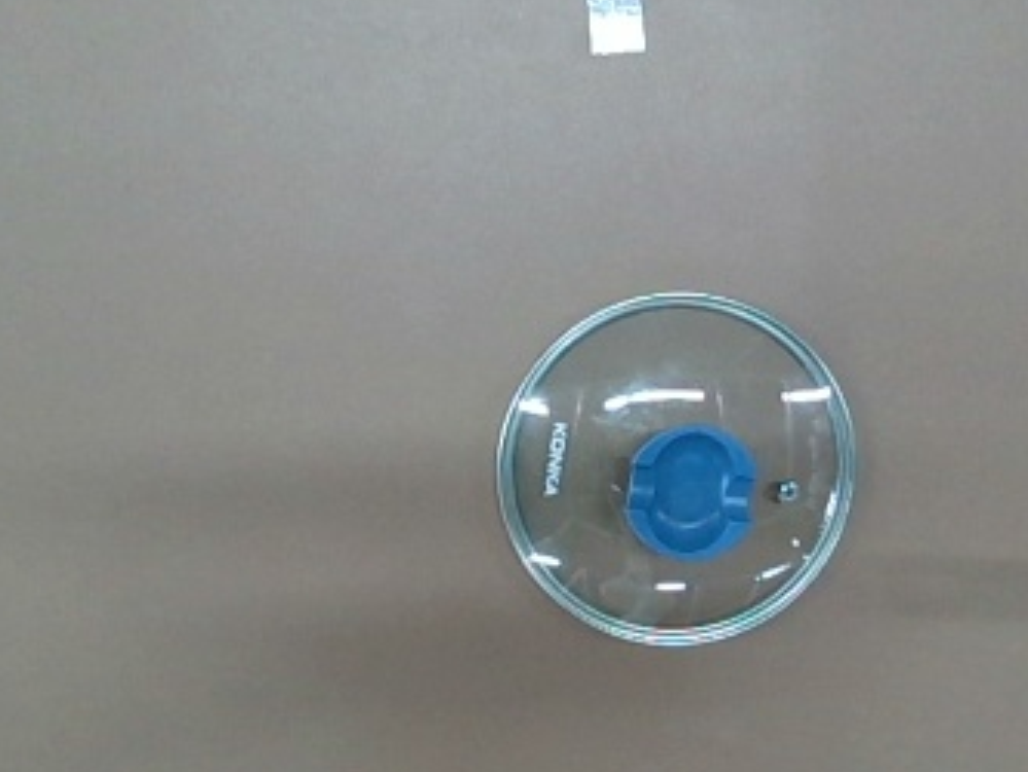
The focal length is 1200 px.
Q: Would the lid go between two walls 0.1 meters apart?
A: no
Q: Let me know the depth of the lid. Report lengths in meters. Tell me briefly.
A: About 0.536 meters.
